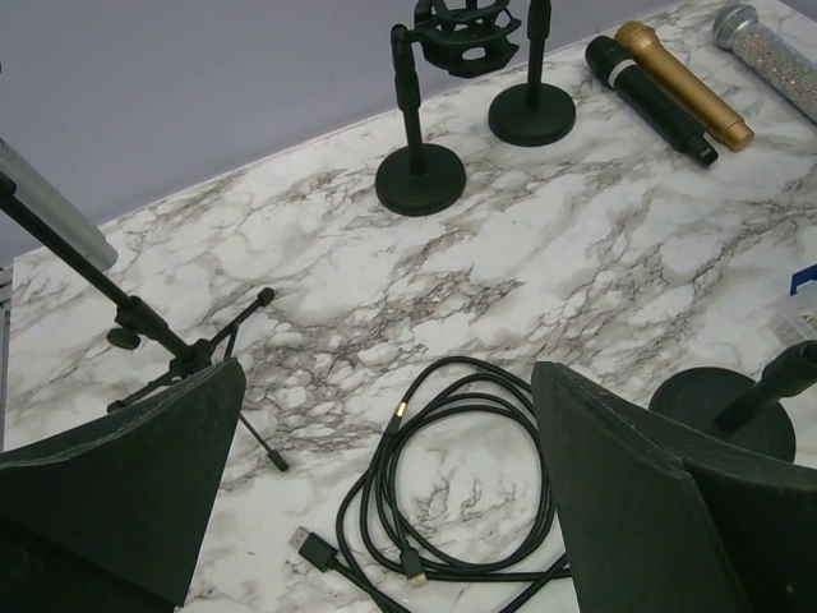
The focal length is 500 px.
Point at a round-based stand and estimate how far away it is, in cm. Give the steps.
Position in the image: (412, 194)
Edge pixels: (375, 179), (465, 179)
Apparent span = 465 - 375 = 90 px
Actual span ≈ 10.7 cm
Distance from the camera = focal length * actual span / apparent span = 500 * 10.7 / 90 = 59.4 cm
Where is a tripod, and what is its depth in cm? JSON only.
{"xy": [137, 319], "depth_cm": 36.6}
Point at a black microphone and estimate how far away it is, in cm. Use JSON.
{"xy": [608, 58], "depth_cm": 63.3}
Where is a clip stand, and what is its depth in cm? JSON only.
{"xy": [531, 114], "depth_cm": 62.5}
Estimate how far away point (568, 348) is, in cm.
47.4
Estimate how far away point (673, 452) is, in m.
0.080
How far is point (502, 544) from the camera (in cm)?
39.5
